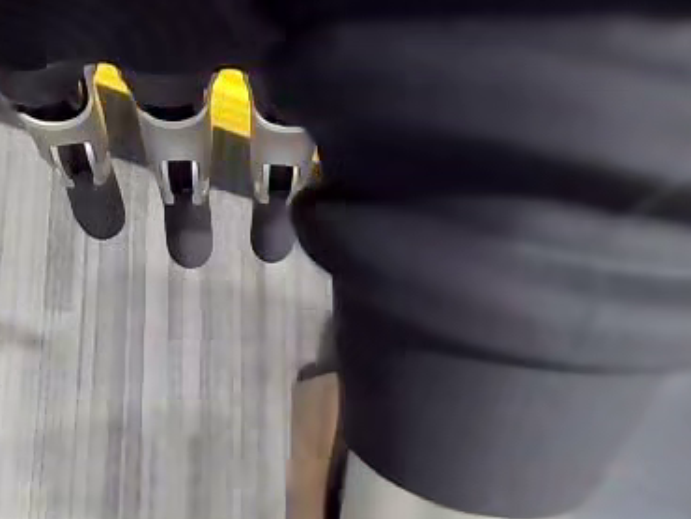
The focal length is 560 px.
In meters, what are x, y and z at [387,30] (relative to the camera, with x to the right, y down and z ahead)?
(0.004, -0.020, 0.054)

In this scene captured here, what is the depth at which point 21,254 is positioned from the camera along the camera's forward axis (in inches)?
21.45

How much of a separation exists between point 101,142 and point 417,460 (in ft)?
0.427

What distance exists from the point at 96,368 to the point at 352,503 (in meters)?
0.537

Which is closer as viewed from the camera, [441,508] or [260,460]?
[441,508]

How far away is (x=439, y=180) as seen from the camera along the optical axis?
0.193 feet

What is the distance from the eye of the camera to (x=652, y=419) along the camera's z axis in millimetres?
404

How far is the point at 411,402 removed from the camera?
0.225ft

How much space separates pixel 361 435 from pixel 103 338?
1.818ft

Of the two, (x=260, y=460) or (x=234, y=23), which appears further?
(x=260, y=460)

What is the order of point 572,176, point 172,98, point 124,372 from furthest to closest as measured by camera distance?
point 124,372 > point 172,98 > point 572,176

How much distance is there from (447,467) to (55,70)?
0.099m

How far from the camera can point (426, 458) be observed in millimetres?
70

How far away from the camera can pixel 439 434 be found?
6.8 cm

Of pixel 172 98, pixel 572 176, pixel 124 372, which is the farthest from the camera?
pixel 124 372

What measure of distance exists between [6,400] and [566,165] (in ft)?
1.860

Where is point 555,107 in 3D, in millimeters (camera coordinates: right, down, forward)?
(18, -13, 53)

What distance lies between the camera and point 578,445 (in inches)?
2.64

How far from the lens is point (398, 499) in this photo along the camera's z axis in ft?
0.245

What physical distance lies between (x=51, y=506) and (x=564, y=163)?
56.9 cm

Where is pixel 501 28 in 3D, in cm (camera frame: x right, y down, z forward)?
(1.3, -1.9, 5.2)

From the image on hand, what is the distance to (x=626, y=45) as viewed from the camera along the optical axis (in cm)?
5.2

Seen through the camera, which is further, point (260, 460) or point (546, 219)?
point (260, 460)
